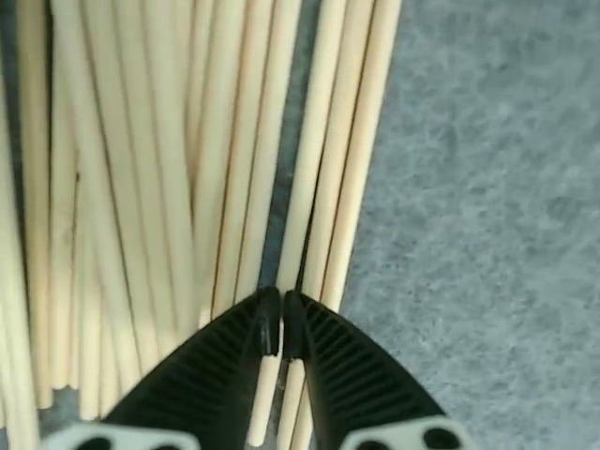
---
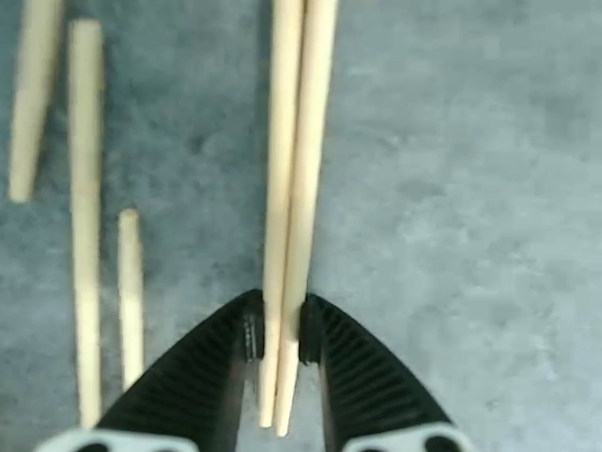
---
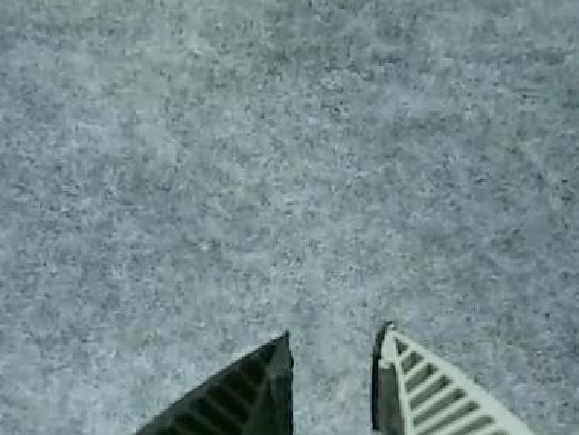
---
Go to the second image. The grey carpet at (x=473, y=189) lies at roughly 11 centimetres from the camera.
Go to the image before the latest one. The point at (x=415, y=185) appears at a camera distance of 11 centimetres.
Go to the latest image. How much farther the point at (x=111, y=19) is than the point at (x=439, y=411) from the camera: 11 centimetres.
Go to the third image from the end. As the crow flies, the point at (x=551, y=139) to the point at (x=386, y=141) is 4 centimetres.
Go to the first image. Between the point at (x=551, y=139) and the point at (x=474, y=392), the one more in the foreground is the point at (x=551, y=139).
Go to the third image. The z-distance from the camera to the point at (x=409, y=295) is 19 centimetres.
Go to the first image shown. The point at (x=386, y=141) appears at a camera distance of 10 centimetres.
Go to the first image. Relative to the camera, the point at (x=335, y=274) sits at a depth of 11 centimetres.
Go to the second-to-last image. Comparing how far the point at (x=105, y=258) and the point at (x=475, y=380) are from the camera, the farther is the point at (x=475, y=380).
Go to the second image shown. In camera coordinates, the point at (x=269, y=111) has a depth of 10 centimetres.
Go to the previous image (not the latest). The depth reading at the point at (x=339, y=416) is 8 centimetres.
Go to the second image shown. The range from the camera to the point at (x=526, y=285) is 12 centimetres.
